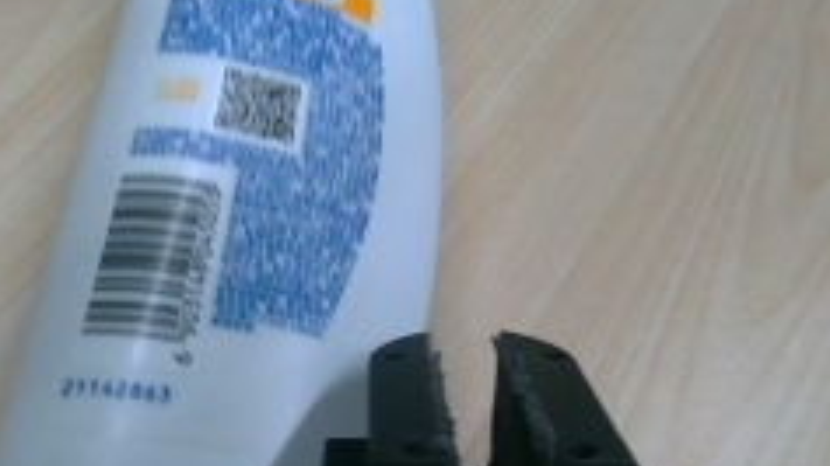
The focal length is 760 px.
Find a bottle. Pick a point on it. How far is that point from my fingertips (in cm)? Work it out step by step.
Where the fingertips would meet: pixel (468, 390), depth ≈ 11.2 cm
Bottle: pixel (243, 264), depth ≈ 11.0 cm
Ahead = object depth - fingertip depth = 11.0 - 11.2 = -0.2 cm
Right of the fingertips ≈ -3.3 cm
Down from the fingertips ≈ -1.8 cm
Total distance = √(ahead² + right² + down²) = √((-0.2)² + (-3.3)² + (-1.8)²) = 3.8 cm
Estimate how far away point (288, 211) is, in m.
0.115
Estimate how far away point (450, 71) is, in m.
0.176
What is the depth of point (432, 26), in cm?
15.1
